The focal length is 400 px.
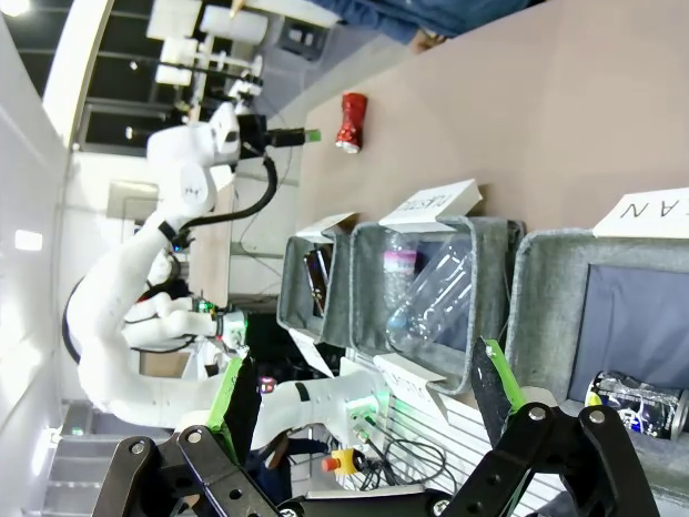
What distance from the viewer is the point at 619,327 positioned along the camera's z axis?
1.159 feet

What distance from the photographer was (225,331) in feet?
4.601

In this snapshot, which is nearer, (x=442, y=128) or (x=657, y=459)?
(x=657, y=459)

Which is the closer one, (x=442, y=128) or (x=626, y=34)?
(x=626, y=34)

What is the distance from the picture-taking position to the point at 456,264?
566mm

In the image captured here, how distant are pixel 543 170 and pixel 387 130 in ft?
1.267

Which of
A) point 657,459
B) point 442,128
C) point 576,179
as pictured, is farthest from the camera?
point 442,128

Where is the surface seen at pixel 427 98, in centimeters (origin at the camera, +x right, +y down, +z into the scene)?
(15.1, -29.1, 68.7)

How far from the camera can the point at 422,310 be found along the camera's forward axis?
61.7 centimetres

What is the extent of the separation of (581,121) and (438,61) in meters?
0.338

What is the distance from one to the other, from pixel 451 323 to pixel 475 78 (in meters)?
0.391

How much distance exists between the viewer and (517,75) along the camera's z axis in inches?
20.01

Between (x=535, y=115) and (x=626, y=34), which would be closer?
(x=626, y=34)

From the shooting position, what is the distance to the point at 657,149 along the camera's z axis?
316 millimetres

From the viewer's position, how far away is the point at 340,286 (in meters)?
0.684

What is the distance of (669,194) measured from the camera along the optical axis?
301 millimetres

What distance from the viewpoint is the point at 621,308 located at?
354 mm

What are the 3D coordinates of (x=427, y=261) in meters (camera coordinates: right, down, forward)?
(0.129, 0.004, 0.618)

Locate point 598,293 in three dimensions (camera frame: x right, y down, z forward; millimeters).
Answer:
(279, 37, 383)

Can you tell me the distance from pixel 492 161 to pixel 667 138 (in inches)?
11.04

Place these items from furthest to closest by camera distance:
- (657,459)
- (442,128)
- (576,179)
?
1. (442,128)
2. (576,179)
3. (657,459)

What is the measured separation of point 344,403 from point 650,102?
809 millimetres

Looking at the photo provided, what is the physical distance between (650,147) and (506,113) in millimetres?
245
